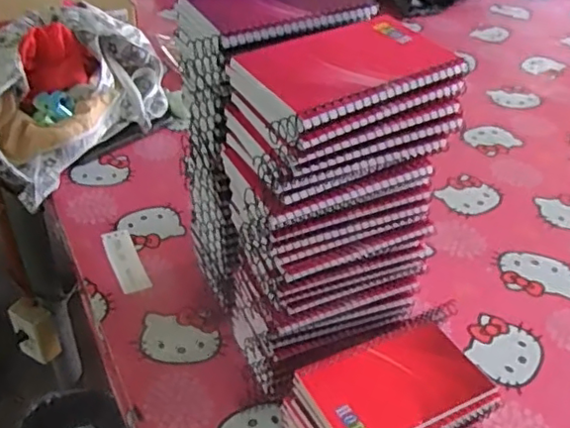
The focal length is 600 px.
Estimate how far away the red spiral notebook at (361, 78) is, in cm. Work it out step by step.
Endpoints: (227, 74), (465, 67)
Real span ≈ 15.7 cm
Span in the image = √((465 - 227)² + (74 - 67)²) = 238 px
Depth = focal length · real span / span in the image = 600 · 15.7 / 238 = 39.6 cm
